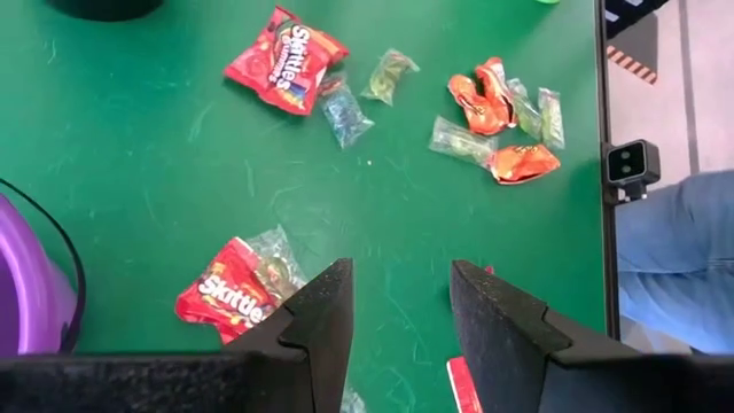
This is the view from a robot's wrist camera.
<question>If the orange-red candy wrapper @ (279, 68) were moved to the opposite side of the gripper, would it then be to the right of the gripper from the camera's view?</question>
<answer>Yes</answer>
<question>Suppose a bug flipped the camera feed horizontally. Would the purple cup then show up to the right or left of the red pack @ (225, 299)?</question>
<answer>Right</answer>
<question>Advising a photographer using on-camera flash on two matching objects: which risks being overexposed, the orange-red candy wrapper or the purple cup?</question>
<answer>The purple cup</answer>
<question>Looking at a transparency of this image from the side where it reads correctly, is the purple cup to the right or left?</question>
<answer>Left</answer>
<question>Which of the purple cup or the orange-red candy wrapper survives longer if the picture is cropped downward from its top?</question>
<answer>The purple cup</answer>
<question>Is the red pack more or less of a hazard to an arm working on the left side of the view than to one on the right?</question>
<answer>More</answer>
